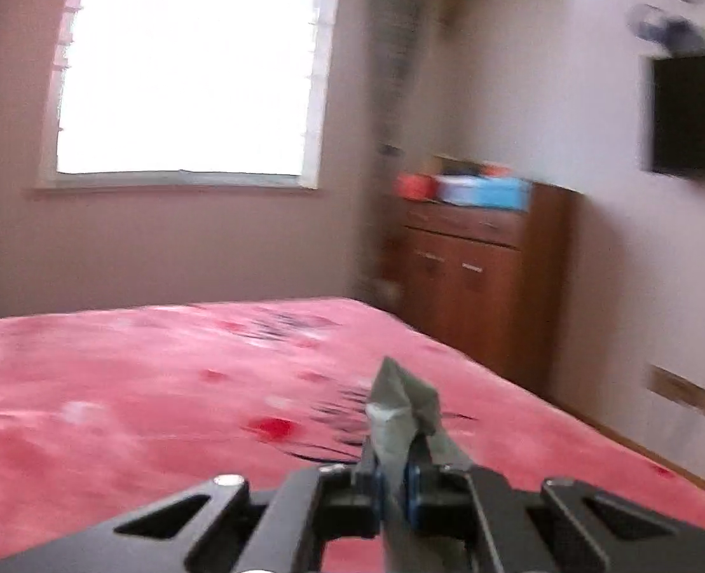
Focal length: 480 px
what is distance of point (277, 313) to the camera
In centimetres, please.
124.6 centimetres
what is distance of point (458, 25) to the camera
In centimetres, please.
220.4 centimetres
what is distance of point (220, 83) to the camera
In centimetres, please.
209.1 centimetres
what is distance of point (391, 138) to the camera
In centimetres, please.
225.8 centimetres
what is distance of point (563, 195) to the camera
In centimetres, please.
154.4 centimetres
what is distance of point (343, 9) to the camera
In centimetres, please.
213.7 centimetres
